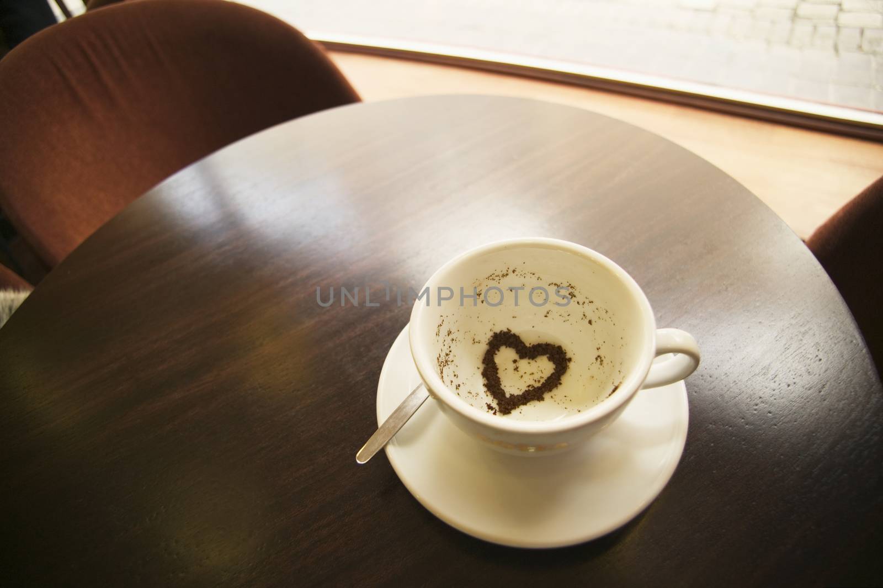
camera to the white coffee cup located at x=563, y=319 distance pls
It's roughly 0.327 m from the lens.

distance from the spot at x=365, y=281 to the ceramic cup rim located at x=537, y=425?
approx 0.191 m

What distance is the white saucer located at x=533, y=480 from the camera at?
It's 0.284 m away.

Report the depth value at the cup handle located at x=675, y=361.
0.278 m, roughly.

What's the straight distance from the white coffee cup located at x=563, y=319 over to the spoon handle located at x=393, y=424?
It's about 0.106 m.

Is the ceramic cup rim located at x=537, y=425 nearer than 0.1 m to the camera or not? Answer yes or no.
No

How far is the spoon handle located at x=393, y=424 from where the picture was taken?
Its depth is about 0.295 m.

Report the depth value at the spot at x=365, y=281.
It's 0.400 m away.

